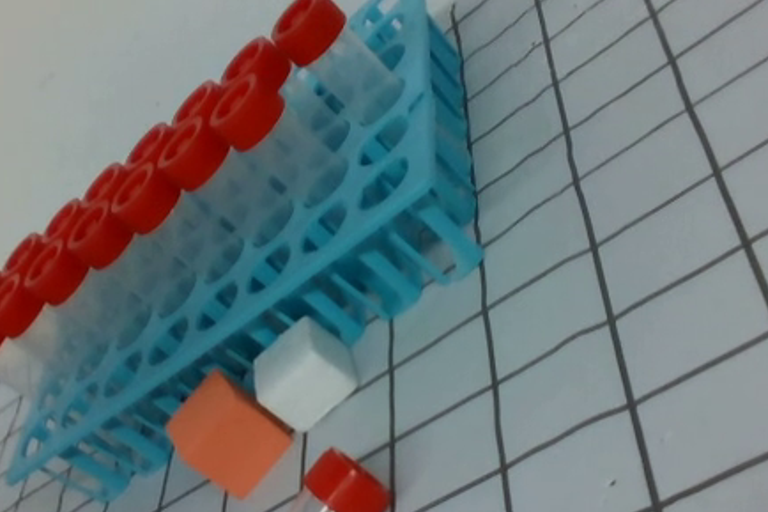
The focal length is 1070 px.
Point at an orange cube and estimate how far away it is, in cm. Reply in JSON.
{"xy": [230, 440], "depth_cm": 45.1}
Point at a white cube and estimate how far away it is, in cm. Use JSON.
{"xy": [305, 374], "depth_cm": 44.1}
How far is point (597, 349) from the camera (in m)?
0.361
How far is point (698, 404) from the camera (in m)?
0.318
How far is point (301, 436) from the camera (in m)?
0.454
